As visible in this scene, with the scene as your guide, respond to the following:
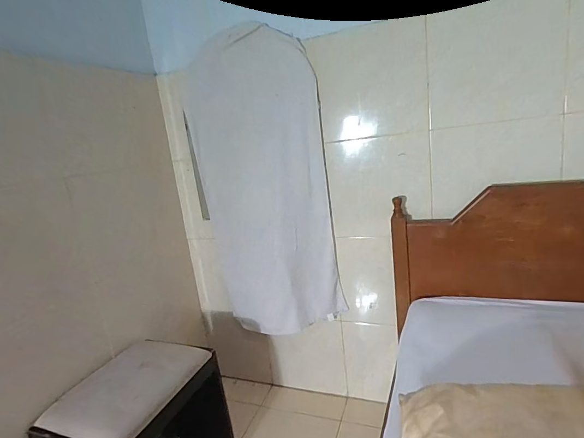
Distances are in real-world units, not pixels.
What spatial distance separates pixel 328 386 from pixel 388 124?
4.196 ft

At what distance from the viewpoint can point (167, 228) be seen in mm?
1914

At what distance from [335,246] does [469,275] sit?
1.753ft

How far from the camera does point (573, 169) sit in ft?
3.757

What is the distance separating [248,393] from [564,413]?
158.5 cm

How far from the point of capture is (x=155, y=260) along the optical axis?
185.2 centimetres

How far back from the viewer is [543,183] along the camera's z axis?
115.8 cm

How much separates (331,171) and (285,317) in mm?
725

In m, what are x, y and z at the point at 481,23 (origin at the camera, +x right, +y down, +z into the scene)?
(0.619, -0.638, 1.126)

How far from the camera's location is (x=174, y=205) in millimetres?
1928

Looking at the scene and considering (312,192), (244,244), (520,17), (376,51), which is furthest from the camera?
(244,244)

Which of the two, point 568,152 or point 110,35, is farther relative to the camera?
point 110,35

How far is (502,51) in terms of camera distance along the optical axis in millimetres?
1143

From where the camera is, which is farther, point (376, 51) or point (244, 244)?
point (244, 244)

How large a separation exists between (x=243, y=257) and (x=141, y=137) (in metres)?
0.764

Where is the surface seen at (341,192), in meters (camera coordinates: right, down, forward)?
(0.213, -0.113, 1.472)

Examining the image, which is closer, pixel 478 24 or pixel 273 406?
pixel 478 24

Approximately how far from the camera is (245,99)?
1507 mm

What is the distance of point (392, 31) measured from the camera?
1250mm

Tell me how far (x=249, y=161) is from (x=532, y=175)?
3.639 feet

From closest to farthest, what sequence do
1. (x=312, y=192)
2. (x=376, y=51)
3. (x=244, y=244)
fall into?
(x=376, y=51) < (x=312, y=192) < (x=244, y=244)

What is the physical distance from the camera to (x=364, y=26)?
1.279m

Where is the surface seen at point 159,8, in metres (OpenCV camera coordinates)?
(-0.636, -1.007, 1.648)
